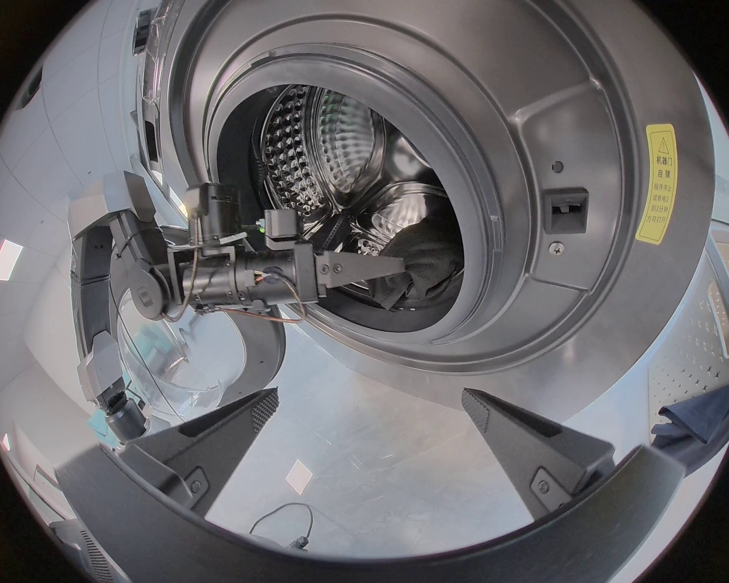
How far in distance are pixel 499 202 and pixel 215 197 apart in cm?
20.7

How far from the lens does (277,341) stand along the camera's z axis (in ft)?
1.232

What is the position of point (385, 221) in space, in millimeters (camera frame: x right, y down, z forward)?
(52, -178, 494)

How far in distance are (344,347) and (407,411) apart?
251 millimetres

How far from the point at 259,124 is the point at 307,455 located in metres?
0.756

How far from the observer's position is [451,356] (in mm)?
217

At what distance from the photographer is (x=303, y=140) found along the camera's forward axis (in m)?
0.393

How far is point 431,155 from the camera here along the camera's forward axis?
0.254 ft

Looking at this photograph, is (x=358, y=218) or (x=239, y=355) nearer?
(x=239, y=355)

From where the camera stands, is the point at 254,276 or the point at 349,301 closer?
the point at 254,276

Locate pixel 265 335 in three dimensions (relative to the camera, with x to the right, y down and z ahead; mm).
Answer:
(-194, 89, 356)

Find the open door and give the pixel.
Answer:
(183, 357)

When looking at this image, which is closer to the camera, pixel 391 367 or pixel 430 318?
pixel 430 318

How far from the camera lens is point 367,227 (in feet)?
1.775

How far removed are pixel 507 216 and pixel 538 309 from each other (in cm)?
7.5

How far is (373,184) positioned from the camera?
0.415 metres

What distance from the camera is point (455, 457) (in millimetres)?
324

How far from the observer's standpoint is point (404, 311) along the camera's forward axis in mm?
280
